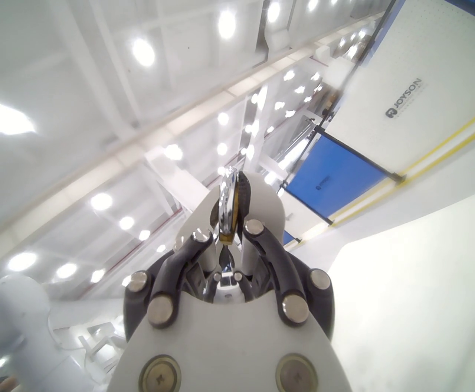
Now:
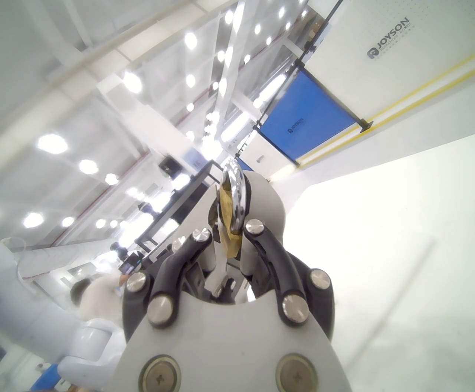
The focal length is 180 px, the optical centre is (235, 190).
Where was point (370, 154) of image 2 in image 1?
[411, 208]
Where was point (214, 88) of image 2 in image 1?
[242, 153]
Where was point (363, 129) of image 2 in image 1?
[397, 183]
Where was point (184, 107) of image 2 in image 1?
[215, 171]
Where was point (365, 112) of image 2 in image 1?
[396, 166]
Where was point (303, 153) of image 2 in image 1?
[335, 210]
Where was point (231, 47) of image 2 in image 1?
[257, 121]
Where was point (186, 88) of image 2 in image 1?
[217, 155]
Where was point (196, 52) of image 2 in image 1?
[228, 127]
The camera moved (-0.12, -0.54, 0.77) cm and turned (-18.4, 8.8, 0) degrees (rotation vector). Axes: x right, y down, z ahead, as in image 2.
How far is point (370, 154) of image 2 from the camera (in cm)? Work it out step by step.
In image 1: (411, 208)
Lens distortion: too large to triangulate
Depth by eye: about 165.6 cm
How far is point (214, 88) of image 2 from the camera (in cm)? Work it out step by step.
In image 1: (242, 153)
Lens distortion: small
With the camera's turn undone = (242, 153) rotated by (18.4, -8.8, 0) degrees = (213, 85)
Parallax in y = 85 - 88 = -3 px, too small to triangulate
Depth by eye: about 500.5 cm
